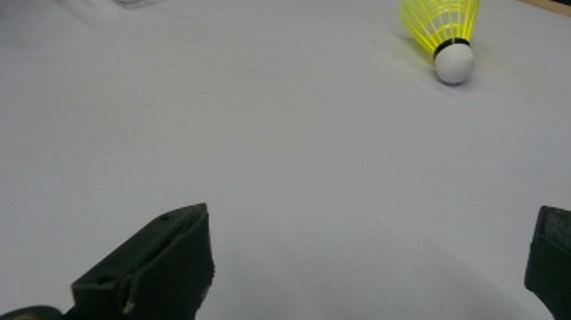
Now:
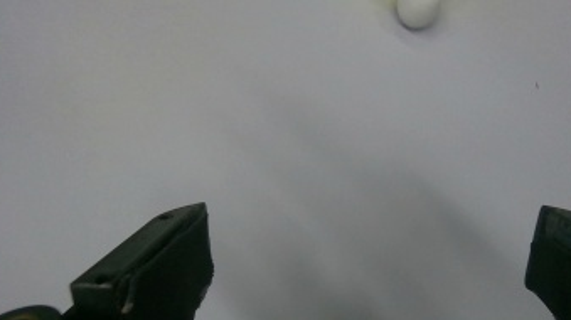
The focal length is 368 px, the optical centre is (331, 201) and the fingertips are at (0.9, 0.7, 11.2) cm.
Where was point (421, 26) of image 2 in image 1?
[458, 81]
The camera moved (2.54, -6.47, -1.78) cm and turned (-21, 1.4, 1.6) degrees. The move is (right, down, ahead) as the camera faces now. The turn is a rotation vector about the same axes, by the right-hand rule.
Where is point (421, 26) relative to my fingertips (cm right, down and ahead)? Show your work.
In image 1: (458, 81)
Lens distortion: small
Corrected for the turn = (458, 81) rotated by (21, -1.4, -1.6) degrees = (469, -100)
Disparity in y = -100 - 26 = -126 px
Pixels from centre = -100 - 201 = -301 px
Depth = (focal length · move down - pixels from centre · move ahead) / disparity = (368 · (-6.47) - (-301) · (-1.78)) / (-126) = (-2380.96 - 535.78) / (-126) = -2916.74 / (-126) = 23.1 cm
Right of the camera ≈ 5.7 cm
Down from the camera ≈ -11.2 cm
From the fingertips = (right, down, depth) - fingertips = (5.7, -11.2, 23.1) - (0.9, 0.7, 11.2) = (4.8, -11.9, 11.9) cm
Between the fingers? no
